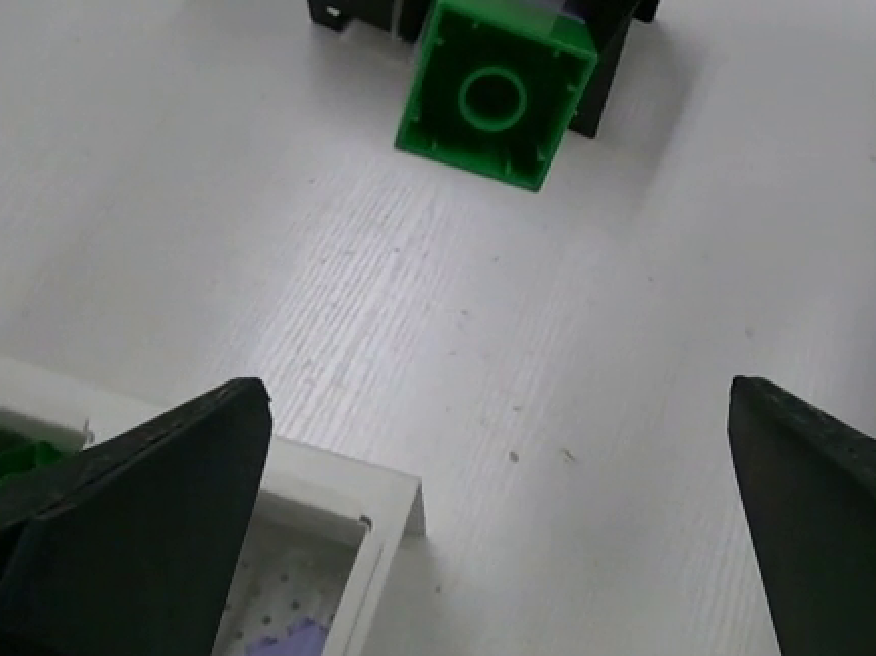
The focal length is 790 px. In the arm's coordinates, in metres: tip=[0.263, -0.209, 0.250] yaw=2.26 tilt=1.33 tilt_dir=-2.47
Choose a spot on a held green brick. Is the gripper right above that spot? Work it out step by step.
Held green brick: at (493, 97)
Where the gripper would land: (472, 566)
Gap right in the image ~ -0.002 m
Gap up in the image ~ 0.056 m
Image right, in the arm's axes = (cos(yaw), sin(yaw)) = (cos(2.26), sin(2.26)) = (-0.636, 0.772)
Image up, in the arm's axes = (-sin(yaw), cos(yaw)) = (-0.772, -0.636)
Move = gap right * image right + gap up * image up = -0.002 * (-0.636, 0.772) + 0.056 * (-0.772, -0.636) = (-0.042, -0.037) m
Goal = tip + move = (0.263, -0.209) + (-0.042, -0.037) = (0.221, -0.246) m
Length of the move = sqrt((-0.042)**2 + (-0.037)**2) = 0.056 m
Lined up (within 0.02 m)? 0.056 >= 0.02, so no
